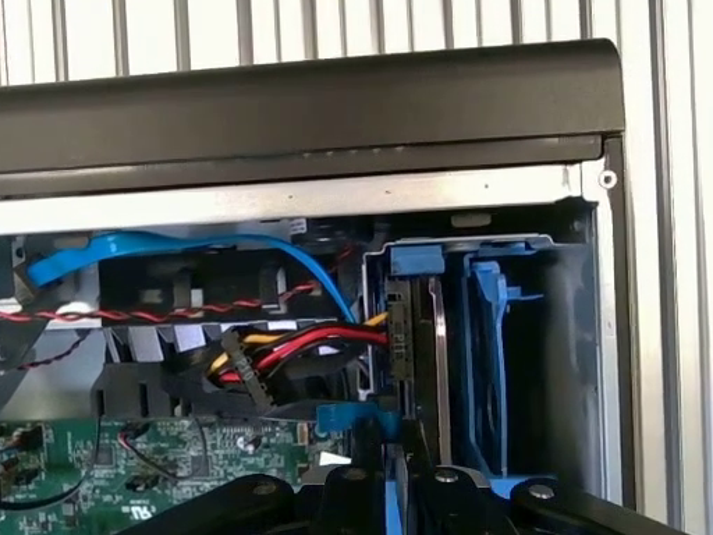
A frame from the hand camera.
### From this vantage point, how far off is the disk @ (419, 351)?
17.9 cm

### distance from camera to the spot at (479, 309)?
20.3 cm

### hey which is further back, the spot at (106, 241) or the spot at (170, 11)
The spot at (170, 11)

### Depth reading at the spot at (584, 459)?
17.8 cm

